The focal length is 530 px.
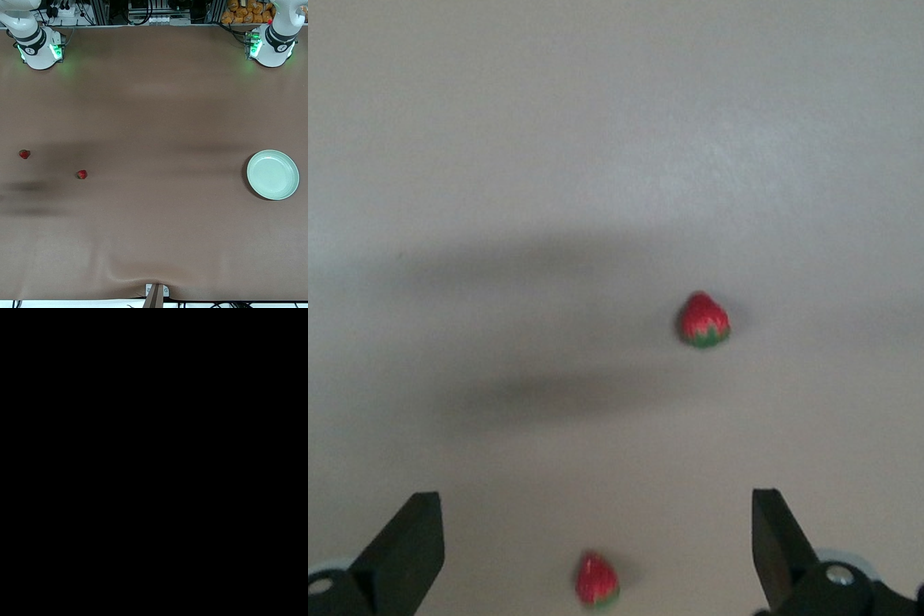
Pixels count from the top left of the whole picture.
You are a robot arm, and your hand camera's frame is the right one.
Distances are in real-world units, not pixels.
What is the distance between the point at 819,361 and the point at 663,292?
0.403 ft

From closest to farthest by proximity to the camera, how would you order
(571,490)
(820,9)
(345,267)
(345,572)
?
(345,572)
(820,9)
(345,267)
(571,490)

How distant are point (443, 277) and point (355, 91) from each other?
0.429ft

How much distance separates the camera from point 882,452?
1.253 feet

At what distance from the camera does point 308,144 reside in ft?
1.150

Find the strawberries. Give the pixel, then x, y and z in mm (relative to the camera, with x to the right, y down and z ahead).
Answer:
(597,581), at (-13, 199, 383)

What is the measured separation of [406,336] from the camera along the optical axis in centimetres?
37.2

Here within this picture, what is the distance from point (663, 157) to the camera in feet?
1.138

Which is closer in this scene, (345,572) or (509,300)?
(345,572)

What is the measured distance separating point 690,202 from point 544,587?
12.26 inches

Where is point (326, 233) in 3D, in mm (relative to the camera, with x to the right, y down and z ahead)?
(-196, -50, 361)

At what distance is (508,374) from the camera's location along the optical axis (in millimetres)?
376

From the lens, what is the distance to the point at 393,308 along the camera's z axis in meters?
0.369

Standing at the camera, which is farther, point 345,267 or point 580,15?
point 345,267

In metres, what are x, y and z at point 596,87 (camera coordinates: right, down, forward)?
(-0.013, -0.142, 0.340)

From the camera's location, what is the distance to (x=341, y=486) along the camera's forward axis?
394 mm

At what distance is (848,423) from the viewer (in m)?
0.378

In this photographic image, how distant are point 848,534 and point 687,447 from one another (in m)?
0.145
